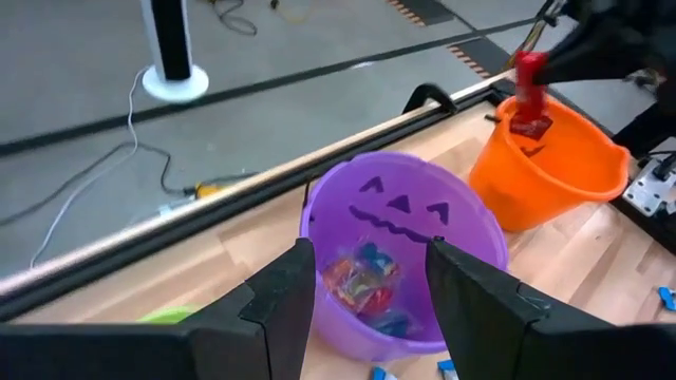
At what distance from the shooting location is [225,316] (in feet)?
0.198

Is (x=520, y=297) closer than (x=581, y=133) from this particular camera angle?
Yes

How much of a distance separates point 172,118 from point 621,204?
1.638 metres

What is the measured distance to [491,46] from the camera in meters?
2.746

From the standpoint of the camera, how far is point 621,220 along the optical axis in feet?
1.827

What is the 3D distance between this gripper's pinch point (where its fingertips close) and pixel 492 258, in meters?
0.224

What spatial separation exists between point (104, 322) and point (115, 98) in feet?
5.192

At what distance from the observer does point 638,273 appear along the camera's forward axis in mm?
495

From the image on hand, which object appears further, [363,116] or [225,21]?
[225,21]

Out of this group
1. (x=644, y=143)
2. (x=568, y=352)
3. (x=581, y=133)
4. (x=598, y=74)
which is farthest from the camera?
(x=644, y=143)

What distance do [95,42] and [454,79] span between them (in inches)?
83.19

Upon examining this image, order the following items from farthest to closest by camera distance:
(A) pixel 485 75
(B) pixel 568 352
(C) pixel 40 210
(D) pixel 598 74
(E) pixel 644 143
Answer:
(A) pixel 485 75, (C) pixel 40 210, (E) pixel 644 143, (D) pixel 598 74, (B) pixel 568 352

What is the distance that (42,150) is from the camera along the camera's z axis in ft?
4.349

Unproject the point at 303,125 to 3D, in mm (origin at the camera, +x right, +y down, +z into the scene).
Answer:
(-189, -345, 1731)

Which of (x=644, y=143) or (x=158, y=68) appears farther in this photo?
(x=158, y=68)

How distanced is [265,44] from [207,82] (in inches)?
20.86

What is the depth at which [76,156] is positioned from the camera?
134.3cm

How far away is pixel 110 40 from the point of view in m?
1.780

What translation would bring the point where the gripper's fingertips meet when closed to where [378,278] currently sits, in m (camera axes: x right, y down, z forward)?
(0.031, 0.074, 0.266)

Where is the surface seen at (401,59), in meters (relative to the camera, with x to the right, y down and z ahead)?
(0.414, -0.910, 2.322)

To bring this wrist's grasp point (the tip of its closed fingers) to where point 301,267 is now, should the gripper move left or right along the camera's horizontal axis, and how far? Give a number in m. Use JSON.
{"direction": "left", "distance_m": 0.020}

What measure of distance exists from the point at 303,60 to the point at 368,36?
61.9 centimetres

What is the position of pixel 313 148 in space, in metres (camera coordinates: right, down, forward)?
(-0.134, -0.217, 1.649)

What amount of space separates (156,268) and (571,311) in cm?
36.6

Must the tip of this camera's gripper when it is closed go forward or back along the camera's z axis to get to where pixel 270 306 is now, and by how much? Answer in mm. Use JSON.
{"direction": "back", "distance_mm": 46}

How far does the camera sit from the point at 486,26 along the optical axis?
9.660 feet

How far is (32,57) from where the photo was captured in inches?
62.66
